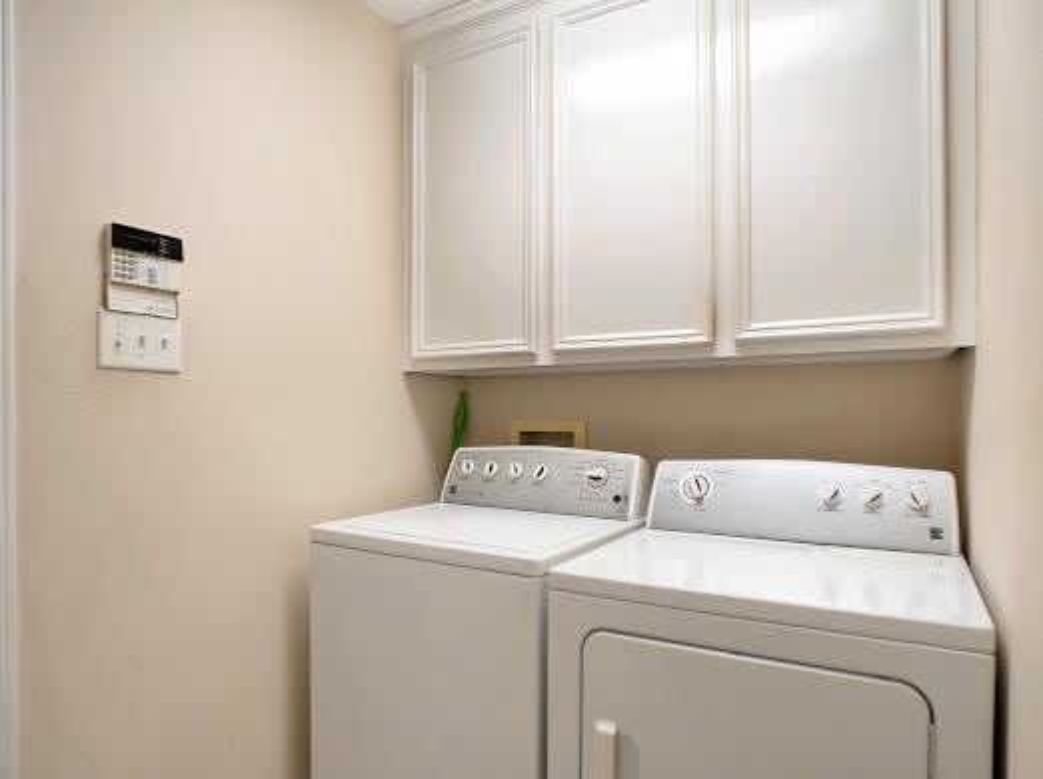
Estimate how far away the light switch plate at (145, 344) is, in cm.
123.0
